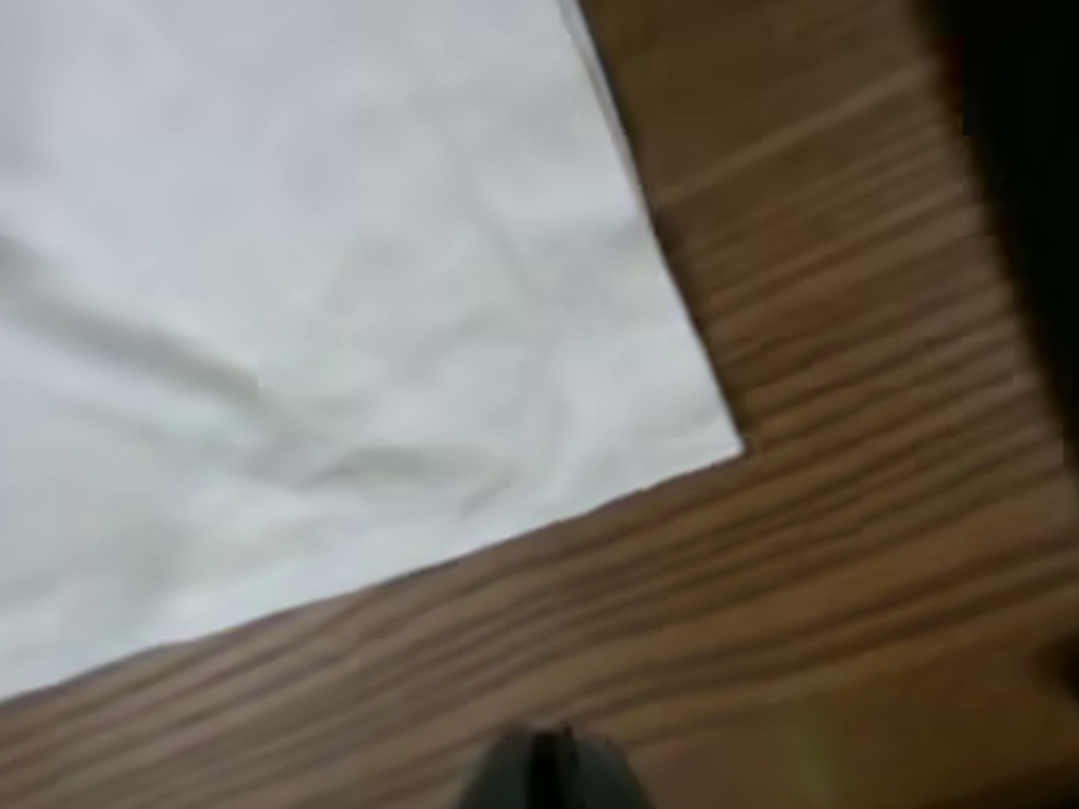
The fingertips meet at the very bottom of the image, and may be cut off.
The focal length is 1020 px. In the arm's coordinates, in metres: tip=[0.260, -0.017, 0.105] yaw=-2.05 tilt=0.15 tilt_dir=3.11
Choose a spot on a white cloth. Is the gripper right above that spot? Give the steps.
White cloth: pixel (114, 303)
Spot straight below the gripper: (513, 237)
Gap right in the image ≈ -0.080 m
Gap up in the image ≈ -0.013 m
Image right, in the arm's axes = (cos(yaw), sin(yaw)) = (cos(-2.05), sin(-2.05)) = (-0.461, -0.887)
Image up, in the arm's axes = (-sin(yaw), cos(yaw)) = (0.887, -0.461)
Move = gap right · image right + gap up · image up = -0.080 · (-0.461, -0.887) + (-0.013) · (0.887, -0.461) = (0.025, 0.077) m
Goal = tip + move = (0.260, -0.017) + (0.025, 0.077) = (0.285, 0.060) m
Length of the move = √(0.025² + 0.077²) = 0.081 m
Lined up (within 0.02 m)? 0.081 ≥ 0.02, so no
